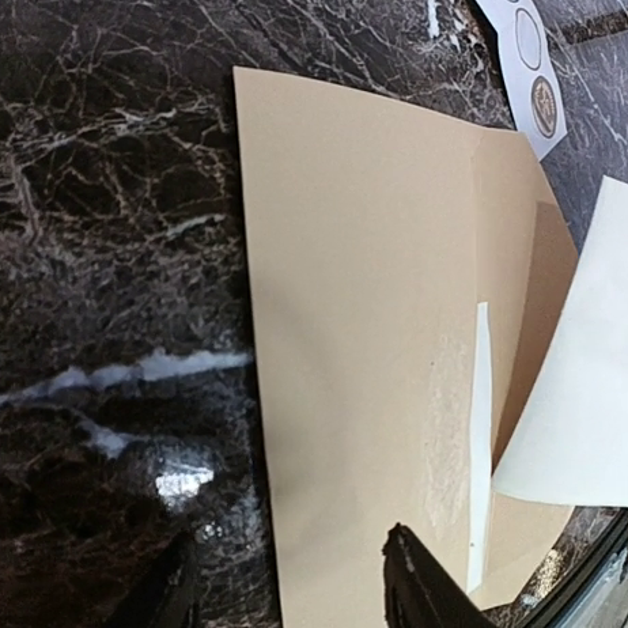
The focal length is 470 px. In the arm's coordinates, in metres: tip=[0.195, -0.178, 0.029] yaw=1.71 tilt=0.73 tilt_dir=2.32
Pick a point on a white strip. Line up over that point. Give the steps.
White strip: at (480, 403)
Going straight down, the gripper lands at: (247, 518)
Offset right in the image ≈ 0.097 m
Offset up in the image ≈ 0.015 m
Image right, in the arm's axes = (cos(yaw), sin(yaw)) = (cos(1.71), sin(1.71)) = (-0.139, 0.990)
Image up, in the arm's axes = (-sin(yaw), cos(yaw)) = (-0.990, -0.139)
Move = offset right * image right + offset up * image up = 0.097 * (-0.139, 0.990) + 0.015 * (-0.990, -0.139) = (-0.028, 0.094) m
Target = tip + move = (0.195, -0.178) + (-0.028, 0.094) = (0.167, -0.084) m
Distance to move = sqrt((-0.028)^2 + 0.094^2) = 0.098 m
Lined up already (within 0.02 m)? 0.098 >= 0.02, so no
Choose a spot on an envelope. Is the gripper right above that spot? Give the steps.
Envelope: at (401, 219)
Going straight down, the gripper lands at: (247, 518)
Offset right in the image ≈ 0.053 m
Offset up in the image ≈ 0.077 m
Image right, in the arm's axes = (cos(yaw), sin(yaw)) = (cos(1.71), sin(1.71)) = (-0.139, 0.990)
Image up, in the arm's axes = (-sin(yaw), cos(yaw)) = (-0.990, -0.139)
Move = offset right * image right + offset up * image up = 0.053 * (-0.139, 0.990) + 0.077 * (-0.990, -0.139) = (-0.084, 0.042) m
Target = tip + move = (0.195, -0.178) + (-0.084, 0.042) = (0.111, -0.136) m
Distance to move = sqrt((-0.084)^2 + 0.042^2) = 0.094 m
Lined up (within 0.02 m)? 0.094 >= 0.02, so no
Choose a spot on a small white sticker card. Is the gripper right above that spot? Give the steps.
Small white sticker card: at (507, 8)
Going straight down, the gripper lands at: (247, 518)
Offset right in the image ≈ 0.134 m
Offset up in the image ≈ 0.187 m
Image right, in the arm's axes = (cos(yaw), sin(yaw)) = (cos(1.71), sin(1.71)) = (-0.139, 0.990)
Image up, in the arm's axes = (-sin(yaw), cos(yaw)) = (-0.990, -0.139)
Move = offset right * image right + offset up * image up = 0.134 * (-0.139, 0.990) + 0.187 * (-0.990, -0.139) = (-0.204, 0.107) m
Target = tip + move = (0.195, -0.178) + (-0.204, 0.107) = (-0.009, -0.071) m
Distance to move = sqrt((-0.204)^2 + 0.107^2) = 0.230 m
Lined up (within 0.02 m)? 0.230 >= 0.02, so no
